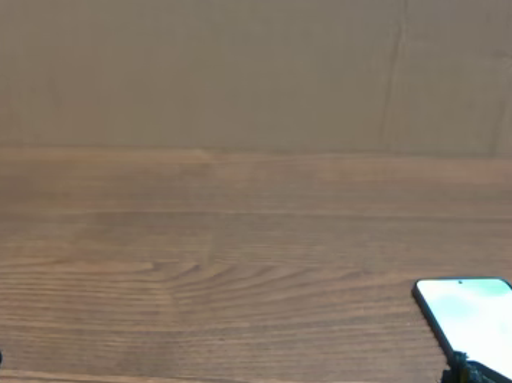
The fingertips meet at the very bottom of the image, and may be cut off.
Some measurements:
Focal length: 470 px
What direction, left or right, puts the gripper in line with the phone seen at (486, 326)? right
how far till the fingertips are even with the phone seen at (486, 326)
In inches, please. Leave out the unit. 7.4
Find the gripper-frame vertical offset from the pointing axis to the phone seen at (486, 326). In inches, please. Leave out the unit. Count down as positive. 5.6
